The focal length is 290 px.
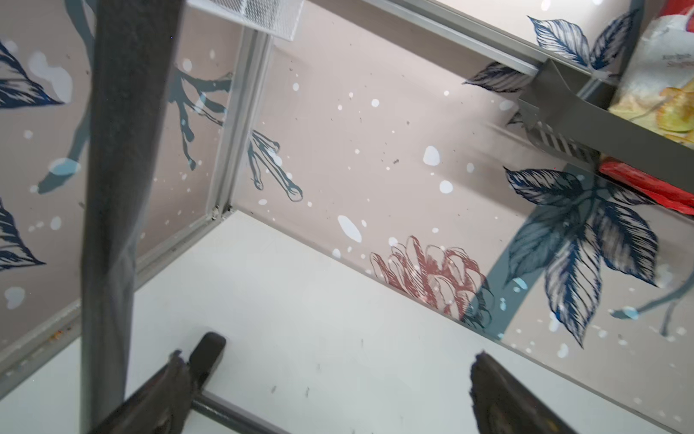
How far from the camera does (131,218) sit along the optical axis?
0.263 feet

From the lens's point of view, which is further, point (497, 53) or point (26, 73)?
point (497, 53)

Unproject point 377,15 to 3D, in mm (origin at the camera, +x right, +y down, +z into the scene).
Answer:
(47, -299, 447)

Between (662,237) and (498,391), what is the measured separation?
2.156 feet

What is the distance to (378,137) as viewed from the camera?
527mm

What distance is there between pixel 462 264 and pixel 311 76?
44.0cm

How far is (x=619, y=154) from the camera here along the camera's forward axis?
324mm

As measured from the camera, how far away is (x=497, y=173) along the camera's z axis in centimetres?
52.5

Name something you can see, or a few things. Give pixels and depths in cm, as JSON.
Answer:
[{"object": "black rack", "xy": [126, 175], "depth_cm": 7.2}]

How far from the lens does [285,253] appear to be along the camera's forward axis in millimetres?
523

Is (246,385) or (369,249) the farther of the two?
(369,249)

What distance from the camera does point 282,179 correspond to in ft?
1.905

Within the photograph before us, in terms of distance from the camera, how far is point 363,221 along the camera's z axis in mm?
590

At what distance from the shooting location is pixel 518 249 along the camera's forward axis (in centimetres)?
56.9

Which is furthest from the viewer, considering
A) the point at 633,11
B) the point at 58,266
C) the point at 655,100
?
the point at 633,11

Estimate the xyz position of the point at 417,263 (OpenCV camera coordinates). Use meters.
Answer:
(0.139, 0.087, 0.604)

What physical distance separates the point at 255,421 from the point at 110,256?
10.85 inches

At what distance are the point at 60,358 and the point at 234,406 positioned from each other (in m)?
0.171
